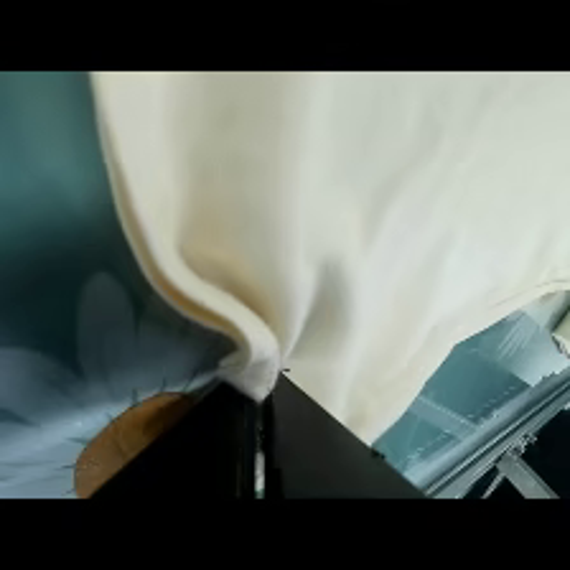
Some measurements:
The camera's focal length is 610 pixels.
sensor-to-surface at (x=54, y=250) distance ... 98mm.
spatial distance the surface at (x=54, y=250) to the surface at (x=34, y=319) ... 14mm.
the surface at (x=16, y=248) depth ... 94mm.
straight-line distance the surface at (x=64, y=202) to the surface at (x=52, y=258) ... 10mm.
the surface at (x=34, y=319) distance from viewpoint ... 104mm.
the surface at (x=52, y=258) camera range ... 99mm.
